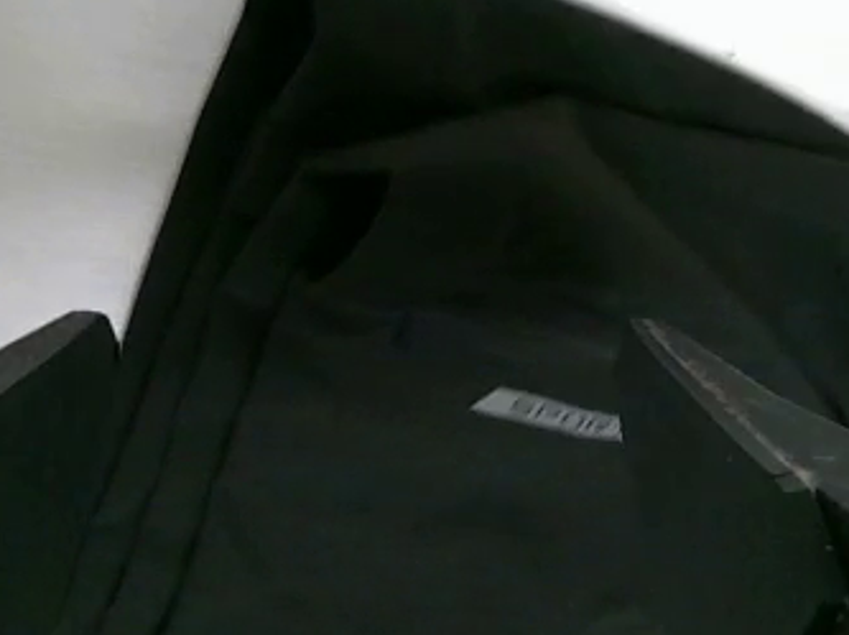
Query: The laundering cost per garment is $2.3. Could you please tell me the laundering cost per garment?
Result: The laundering cost is $2.3 per garment.
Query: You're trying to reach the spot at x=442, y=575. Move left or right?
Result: Right.
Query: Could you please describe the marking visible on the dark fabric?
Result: There is a small light grey slanted patch with dark lettering on it.
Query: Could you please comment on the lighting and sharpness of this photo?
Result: Dim and slightly blurry
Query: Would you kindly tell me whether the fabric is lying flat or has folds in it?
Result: The fabric has folds, with several creases running along its left side.
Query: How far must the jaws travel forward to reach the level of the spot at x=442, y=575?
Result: Roughly 13 mm.
